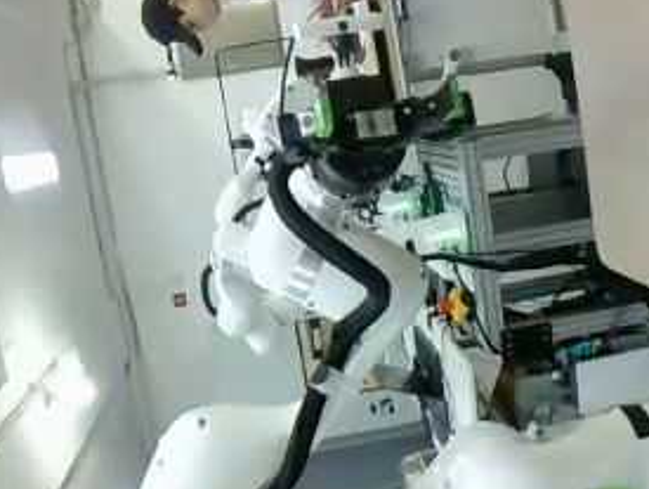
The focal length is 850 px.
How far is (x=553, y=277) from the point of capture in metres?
2.70

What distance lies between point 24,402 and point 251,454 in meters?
3.25

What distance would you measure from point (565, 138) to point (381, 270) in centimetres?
172.4

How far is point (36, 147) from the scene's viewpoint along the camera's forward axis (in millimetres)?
4723

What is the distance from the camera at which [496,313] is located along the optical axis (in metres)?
2.17

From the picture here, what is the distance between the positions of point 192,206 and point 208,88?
0.89 metres

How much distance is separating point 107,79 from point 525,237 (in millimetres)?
4608

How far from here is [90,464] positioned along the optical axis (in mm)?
4554

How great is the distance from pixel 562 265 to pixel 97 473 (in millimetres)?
3102

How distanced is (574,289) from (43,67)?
378.4 cm

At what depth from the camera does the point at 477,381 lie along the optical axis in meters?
2.27

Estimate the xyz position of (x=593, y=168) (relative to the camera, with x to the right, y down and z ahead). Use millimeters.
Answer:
(328, -93, 996)

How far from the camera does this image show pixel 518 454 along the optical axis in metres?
0.83

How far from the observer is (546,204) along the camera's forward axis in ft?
8.28

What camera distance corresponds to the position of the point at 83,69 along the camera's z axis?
6047mm

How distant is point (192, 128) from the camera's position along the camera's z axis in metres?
6.18

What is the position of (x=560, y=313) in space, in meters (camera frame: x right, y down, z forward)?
(0.662, 0.190, 2.307)

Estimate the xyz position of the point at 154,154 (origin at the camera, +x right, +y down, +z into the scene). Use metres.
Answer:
(-1.261, -0.669, 6.186)
